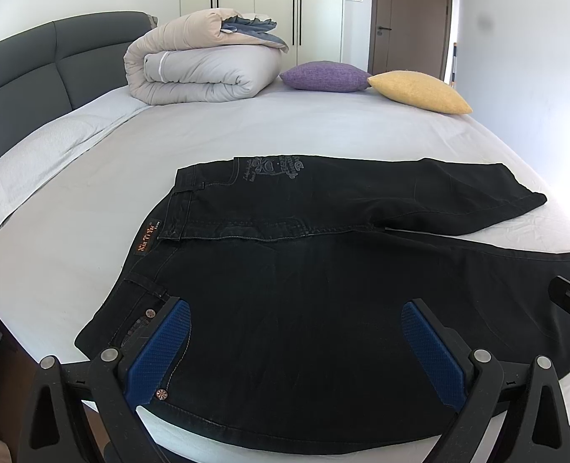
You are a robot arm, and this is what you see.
Input: What's the distance to the bed at (262,141) from the camera position?
Output: The picture puts the bed at (262,141) at a depth of 672 millimeters.
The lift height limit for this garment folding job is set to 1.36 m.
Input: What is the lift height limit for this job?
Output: 1.36 m
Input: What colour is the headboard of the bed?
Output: The headboard is dark grey.
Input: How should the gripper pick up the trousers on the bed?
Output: Pinch the fabric firmly at the waistband and lift slowly so the legs don't bunch up or drag.
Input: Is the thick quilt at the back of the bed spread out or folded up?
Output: Folded up
